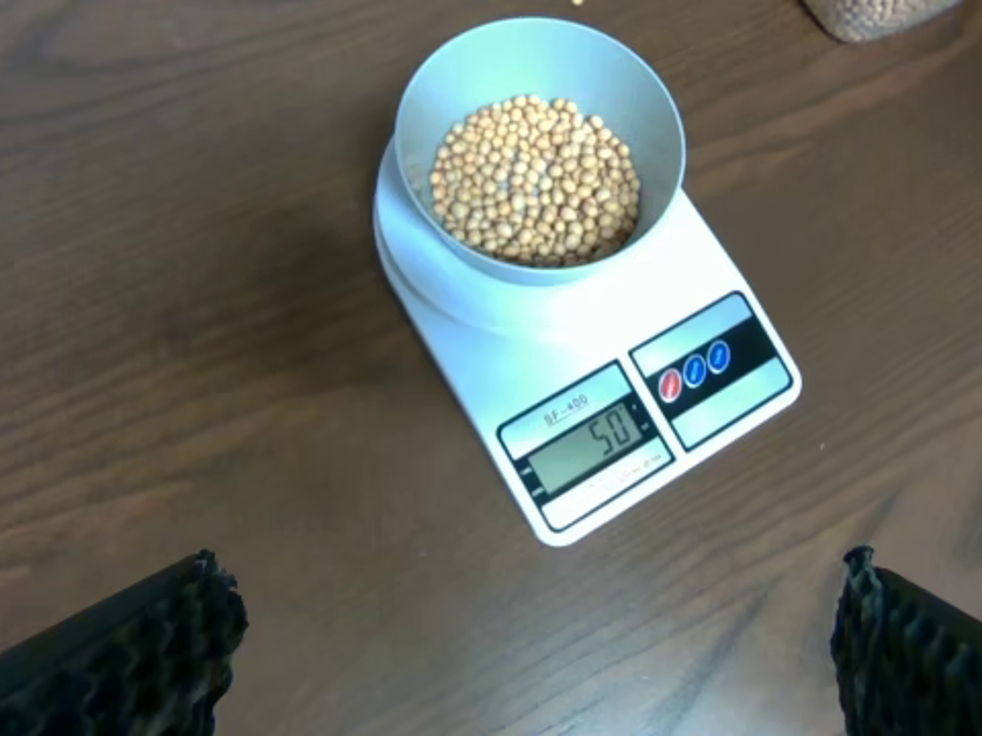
Query: Robot, how far forward along the gripper's pointing direction is the bowl at (545, 58) from your fingertips?
a. 20.3 inches
b. 10.3 inches
c. 2.6 inches
d. 5.2 inches
Result: b
Query: Robot, how far forward along the gripper's pointing direction is the white scale at (616, 369) from your fingertips?
a. 28.3 inches
b. 52.3 inches
c. 15.3 inches
d. 8.3 inches
Result: d
Query: Camera view: the white scale at (616, 369) left or right of the gripper?
a. left
b. right
Result: b
Query: Hand frame: the bowl at (545, 58)'s up/down offset from the tool axis?
a. down by 2.6 inches
b. up by 2.6 inches
Result: b
